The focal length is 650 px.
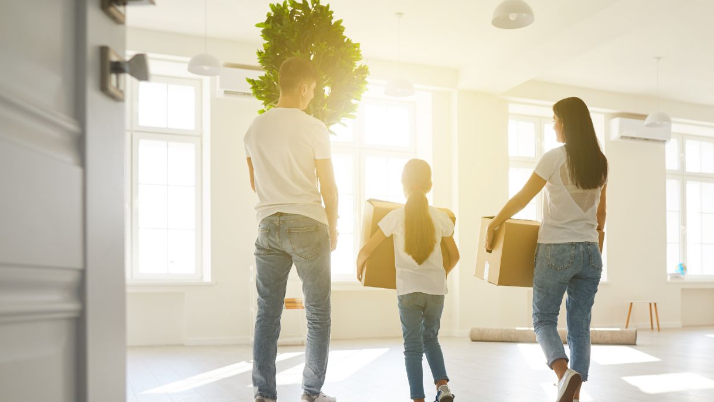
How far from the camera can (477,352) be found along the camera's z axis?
585 cm

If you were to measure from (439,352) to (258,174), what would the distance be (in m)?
1.12

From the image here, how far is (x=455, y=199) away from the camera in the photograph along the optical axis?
7.88 metres

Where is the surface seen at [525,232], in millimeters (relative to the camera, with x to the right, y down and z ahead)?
(767, 144, 2941)

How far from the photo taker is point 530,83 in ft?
27.7

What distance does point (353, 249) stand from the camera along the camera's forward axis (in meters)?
7.99

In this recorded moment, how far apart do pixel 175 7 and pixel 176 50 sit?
2.36 feet

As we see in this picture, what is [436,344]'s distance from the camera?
2829 millimetres

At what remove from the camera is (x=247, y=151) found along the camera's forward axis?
116 inches

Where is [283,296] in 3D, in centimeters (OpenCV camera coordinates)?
(-33, 43, 290)

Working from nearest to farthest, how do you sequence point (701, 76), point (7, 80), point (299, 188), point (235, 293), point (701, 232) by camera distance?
point (7, 80), point (299, 188), point (235, 293), point (701, 76), point (701, 232)

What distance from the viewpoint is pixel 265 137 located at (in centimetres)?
279

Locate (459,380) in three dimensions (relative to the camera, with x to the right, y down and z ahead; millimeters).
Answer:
(644, 1130, 4061)

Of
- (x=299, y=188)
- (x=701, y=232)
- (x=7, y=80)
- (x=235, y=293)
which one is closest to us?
(x=7, y=80)

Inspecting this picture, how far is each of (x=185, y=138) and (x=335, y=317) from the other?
262 cm

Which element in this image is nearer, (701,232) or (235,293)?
(235,293)

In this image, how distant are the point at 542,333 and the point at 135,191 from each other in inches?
210

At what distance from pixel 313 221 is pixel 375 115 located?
5.67 metres

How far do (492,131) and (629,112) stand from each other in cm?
248

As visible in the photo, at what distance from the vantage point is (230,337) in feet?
22.3

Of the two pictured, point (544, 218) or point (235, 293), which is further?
point (235, 293)

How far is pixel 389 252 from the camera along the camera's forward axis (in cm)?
295

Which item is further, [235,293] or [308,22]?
[235,293]
